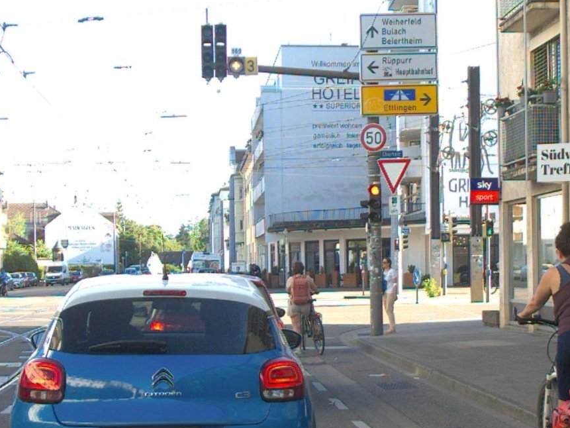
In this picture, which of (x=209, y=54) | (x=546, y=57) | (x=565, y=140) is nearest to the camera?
(x=565, y=140)

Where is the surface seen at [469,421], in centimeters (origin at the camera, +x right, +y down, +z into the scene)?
(186, 199, 1066)

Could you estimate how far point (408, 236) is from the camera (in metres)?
67.7

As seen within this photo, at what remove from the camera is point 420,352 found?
17.7 metres

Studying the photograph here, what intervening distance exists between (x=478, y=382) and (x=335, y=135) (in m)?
62.1

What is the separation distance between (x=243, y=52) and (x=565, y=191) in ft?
25.8

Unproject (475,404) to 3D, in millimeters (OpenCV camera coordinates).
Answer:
(2158, 2051, 12030)

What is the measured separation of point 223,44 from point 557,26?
280 inches

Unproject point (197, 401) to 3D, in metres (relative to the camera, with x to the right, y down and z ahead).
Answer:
(-0.46, 0.93, 5.54)

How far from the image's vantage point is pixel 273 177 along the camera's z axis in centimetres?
7439

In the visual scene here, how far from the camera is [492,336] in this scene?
2022 cm

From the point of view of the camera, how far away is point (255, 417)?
18.2 feet

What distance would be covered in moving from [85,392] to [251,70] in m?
18.3

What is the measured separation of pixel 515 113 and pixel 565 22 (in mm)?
2484

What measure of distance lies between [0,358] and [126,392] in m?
13.2

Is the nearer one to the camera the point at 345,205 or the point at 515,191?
the point at 515,191

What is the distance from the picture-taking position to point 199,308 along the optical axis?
223 inches

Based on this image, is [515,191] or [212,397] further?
[515,191]

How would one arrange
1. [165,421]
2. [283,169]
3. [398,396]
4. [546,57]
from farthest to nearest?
[283,169], [546,57], [398,396], [165,421]

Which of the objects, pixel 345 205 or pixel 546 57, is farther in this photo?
pixel 345 205

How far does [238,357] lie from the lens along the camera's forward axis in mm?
5641

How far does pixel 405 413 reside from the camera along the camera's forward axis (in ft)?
38.1

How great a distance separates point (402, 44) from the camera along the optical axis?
77.0 feet
